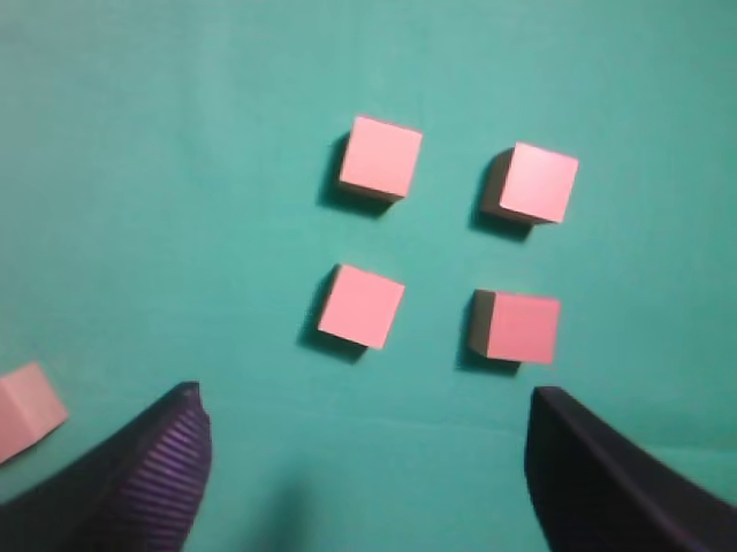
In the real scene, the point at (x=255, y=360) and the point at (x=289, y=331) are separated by 2.0 centimetres, point to point.
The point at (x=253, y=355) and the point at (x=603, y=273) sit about 17.2 centimetres from each other.
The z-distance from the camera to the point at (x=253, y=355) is 26.0 centimetres.
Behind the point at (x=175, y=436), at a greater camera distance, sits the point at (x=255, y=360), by 16.2 centimetres.
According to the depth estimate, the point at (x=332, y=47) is 26.0 centimetres from the camera.
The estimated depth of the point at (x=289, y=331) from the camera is 26.1 centimetres.
